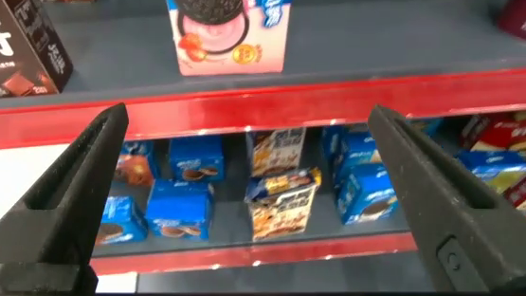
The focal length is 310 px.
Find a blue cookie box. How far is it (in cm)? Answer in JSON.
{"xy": [180, 202], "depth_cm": 58.6}
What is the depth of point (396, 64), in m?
0.30
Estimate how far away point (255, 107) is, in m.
0.29
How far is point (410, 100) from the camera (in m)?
0.29
